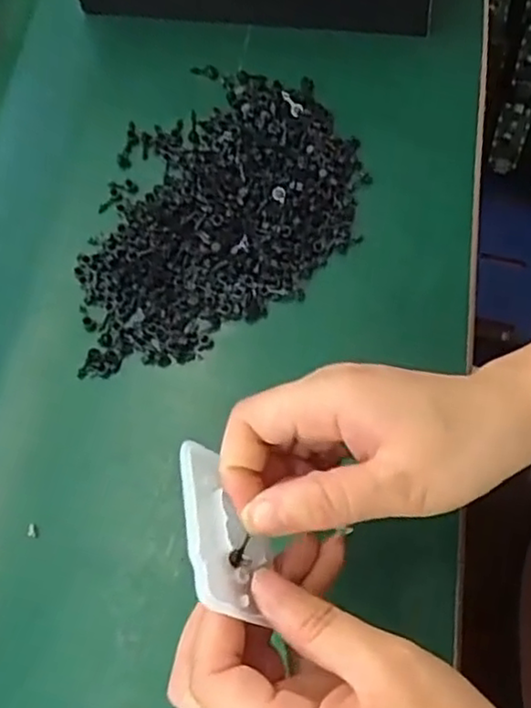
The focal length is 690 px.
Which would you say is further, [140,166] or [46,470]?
[140,166]

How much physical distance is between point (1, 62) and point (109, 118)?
10.5 centimetres

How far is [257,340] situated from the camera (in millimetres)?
381

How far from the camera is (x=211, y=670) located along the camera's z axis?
21.5 cm

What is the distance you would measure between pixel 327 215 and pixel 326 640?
24.8 centimetres

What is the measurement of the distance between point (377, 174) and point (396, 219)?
33mm

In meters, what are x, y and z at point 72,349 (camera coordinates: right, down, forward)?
(-0.098, 0.000, 0.388)

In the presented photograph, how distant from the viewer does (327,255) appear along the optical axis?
39.3 centimetres

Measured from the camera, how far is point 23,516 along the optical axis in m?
0.350

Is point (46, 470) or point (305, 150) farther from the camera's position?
point (305, 150)

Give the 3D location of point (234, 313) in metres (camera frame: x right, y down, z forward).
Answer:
(-0.014, -0.020, 0.385)

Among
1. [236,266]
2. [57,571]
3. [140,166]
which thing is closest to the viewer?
[57,571]

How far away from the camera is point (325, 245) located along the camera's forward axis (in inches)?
15.54

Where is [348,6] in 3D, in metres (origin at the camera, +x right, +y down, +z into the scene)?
(0.056, -0.214, 0.449)

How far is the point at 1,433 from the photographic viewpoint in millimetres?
375

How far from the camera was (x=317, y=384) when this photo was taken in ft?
0.807

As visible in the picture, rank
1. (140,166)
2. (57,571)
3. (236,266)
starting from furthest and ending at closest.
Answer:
(140,166) → (236,266) → (57,571)

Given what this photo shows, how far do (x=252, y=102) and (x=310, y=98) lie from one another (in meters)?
0.035

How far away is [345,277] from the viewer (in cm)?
38.9

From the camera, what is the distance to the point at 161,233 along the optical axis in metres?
0.401

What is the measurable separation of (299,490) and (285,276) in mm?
173

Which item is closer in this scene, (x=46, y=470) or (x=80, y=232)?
(x=46, y=470)

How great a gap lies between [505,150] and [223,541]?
566mm
